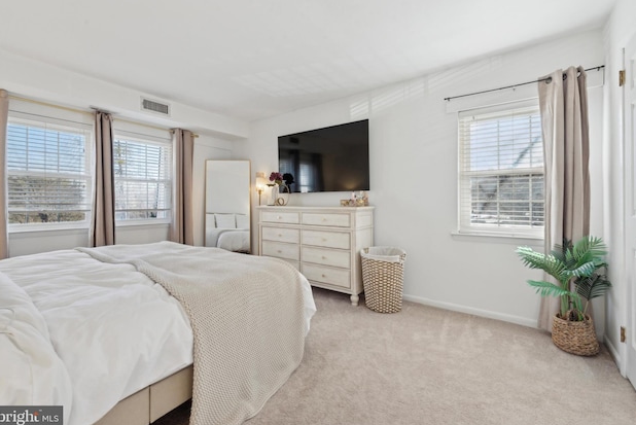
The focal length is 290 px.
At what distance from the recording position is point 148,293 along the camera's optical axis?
138cm

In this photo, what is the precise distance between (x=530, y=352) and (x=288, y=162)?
332 centimetres

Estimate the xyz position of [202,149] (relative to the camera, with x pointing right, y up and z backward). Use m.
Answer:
(-1.82, 0.99, -4.52)

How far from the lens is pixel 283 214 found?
12.1ft

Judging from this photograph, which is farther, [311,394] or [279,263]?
[279,263]

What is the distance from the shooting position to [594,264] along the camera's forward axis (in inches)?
77.4

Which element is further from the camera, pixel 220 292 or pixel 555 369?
pixel 555 369

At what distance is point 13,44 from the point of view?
2.40 meters

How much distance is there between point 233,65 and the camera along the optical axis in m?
2.80

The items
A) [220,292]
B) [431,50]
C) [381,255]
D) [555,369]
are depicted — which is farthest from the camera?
[381,255]

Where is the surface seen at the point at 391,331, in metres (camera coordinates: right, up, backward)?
(0.63, -1.03, -2.46)

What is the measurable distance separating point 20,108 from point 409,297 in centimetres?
455

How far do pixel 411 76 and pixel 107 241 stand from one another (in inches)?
155

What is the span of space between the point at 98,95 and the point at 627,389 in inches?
195

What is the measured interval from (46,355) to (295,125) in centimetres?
366

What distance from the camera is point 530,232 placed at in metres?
2.54

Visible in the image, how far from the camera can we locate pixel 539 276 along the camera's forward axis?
2475 mm

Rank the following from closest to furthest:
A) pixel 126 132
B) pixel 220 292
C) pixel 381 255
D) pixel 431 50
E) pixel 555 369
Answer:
1. pixel 220 292
2. pixel 555 369
3. pixel 431 50
4. pixel 381 255
5. pixel 126 132

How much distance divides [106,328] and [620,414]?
8.09 feet

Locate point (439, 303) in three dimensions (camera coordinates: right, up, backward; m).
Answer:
(1.28, -0.95, -3.00)

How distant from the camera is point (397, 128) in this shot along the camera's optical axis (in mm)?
3214

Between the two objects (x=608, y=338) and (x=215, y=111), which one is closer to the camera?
(x=608, y=338)

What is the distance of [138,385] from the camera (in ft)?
3.79
